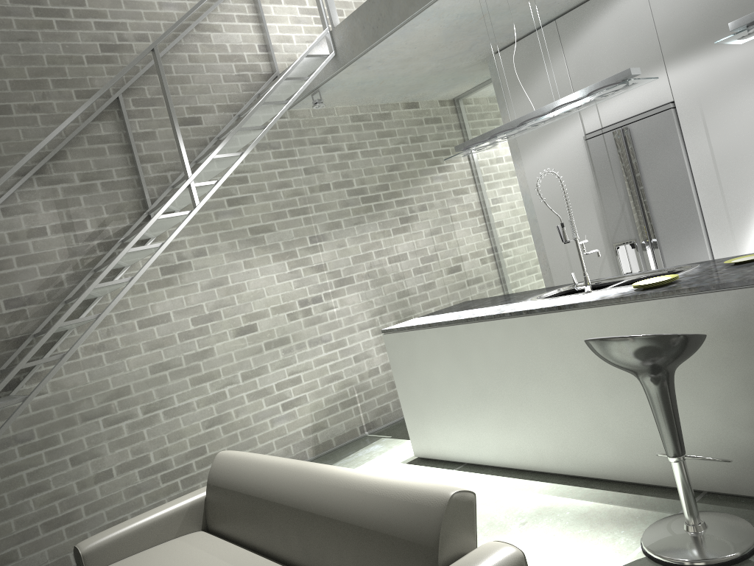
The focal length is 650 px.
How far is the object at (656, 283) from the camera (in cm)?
322.4
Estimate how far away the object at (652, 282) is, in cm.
322.4
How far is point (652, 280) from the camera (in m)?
3.22
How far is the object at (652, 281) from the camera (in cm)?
322.4
